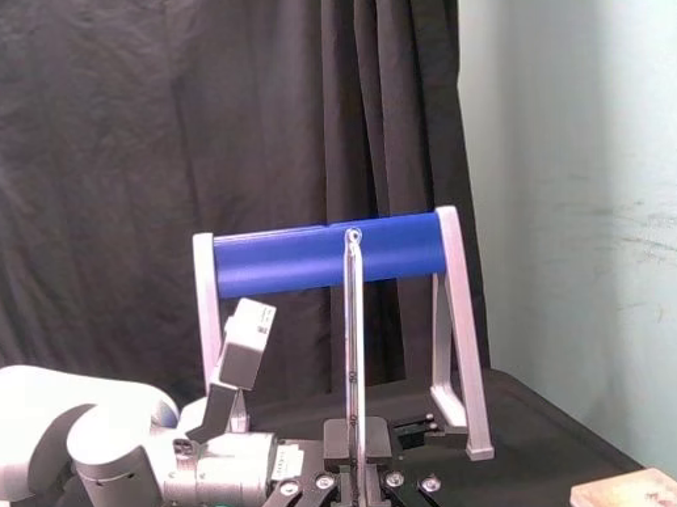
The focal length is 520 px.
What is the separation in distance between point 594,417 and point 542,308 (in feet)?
0.804

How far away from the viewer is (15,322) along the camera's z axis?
134.2cm

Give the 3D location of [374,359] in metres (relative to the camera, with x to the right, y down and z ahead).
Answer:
(0.079, 0.234, 1.146)

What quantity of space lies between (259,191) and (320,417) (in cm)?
67.2

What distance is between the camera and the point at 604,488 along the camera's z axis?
1.413 ft

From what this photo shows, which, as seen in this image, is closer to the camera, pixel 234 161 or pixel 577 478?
pixel 577 478

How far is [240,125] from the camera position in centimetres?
122.9

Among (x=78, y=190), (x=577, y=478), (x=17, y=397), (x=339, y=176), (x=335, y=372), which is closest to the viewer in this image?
(x=17, y=397)

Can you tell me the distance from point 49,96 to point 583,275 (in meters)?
1.302

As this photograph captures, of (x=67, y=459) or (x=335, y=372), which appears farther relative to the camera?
(x=335, y=372)

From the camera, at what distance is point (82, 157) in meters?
1.275

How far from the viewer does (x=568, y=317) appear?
3.542 feet

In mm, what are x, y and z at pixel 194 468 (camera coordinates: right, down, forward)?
(-102, 153, 365)

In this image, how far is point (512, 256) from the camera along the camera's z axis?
1.257m

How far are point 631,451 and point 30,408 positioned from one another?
989mm

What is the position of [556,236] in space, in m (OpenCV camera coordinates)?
(0.450, -0.035, 1.075)

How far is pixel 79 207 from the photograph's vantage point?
4.243 feet

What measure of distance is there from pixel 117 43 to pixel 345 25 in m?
0.578

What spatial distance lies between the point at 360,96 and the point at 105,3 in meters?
0.681

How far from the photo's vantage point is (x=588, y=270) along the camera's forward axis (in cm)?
99.5

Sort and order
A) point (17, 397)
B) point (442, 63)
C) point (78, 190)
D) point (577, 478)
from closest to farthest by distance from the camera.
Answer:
point (17, 397), point (577, 478), point (442, 63), point (78, 190)

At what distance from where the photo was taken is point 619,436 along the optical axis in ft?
3.227

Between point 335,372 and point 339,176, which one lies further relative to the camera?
point 335,372
